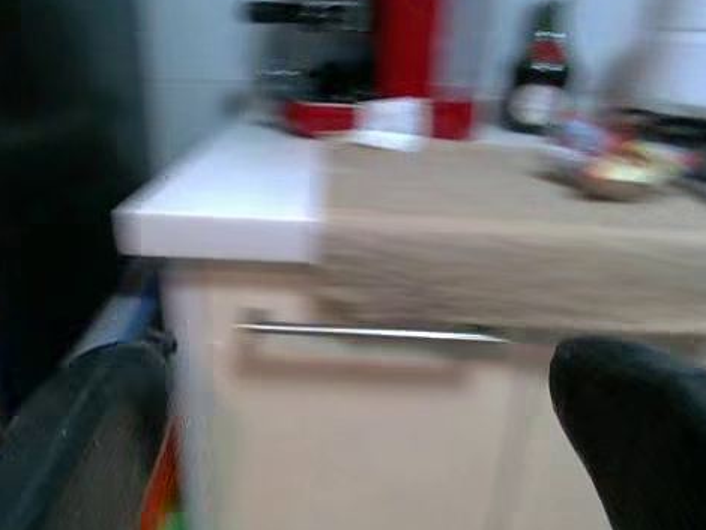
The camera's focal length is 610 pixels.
(1) From the camera, how far is the point at 562,376 in centimetres?
Solution: 10.1 cm
(2) From the camera, how far is the red appliance at pixel 377,26 in centimetres?
Solution: 79.3 cm
(3) From the camera, how far is the point at 576,317 in centimetres?
Solution: 47.3 cm
(4) From the camera, how far is the point at 221,298 in centimetres?
Solution: 50.3 cm
(5) From the camera, how far is the point at 645,227 in centimetres?
Solution: 48.1 cm
(6) From the camera, how far is the point at 512,224 in centimetres?
Solution: 47.2 cm
